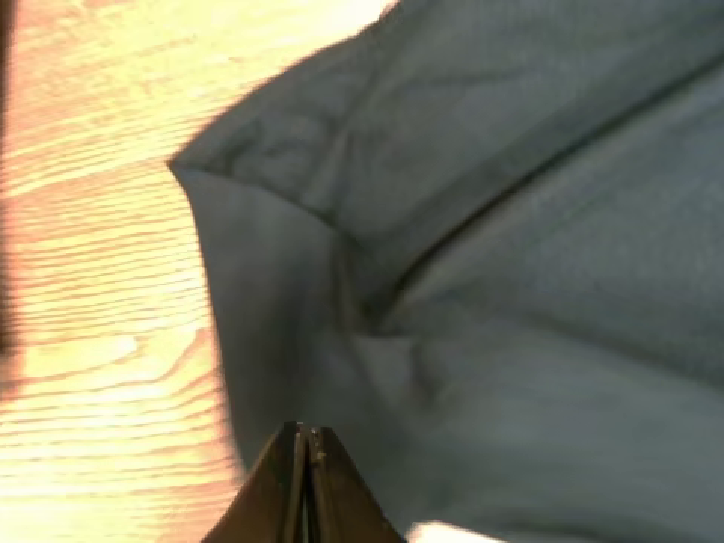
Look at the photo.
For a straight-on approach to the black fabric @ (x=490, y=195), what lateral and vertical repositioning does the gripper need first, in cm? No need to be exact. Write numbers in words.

eight centimetres to the right, one centimetre up

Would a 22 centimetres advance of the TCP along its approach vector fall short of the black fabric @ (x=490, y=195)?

no

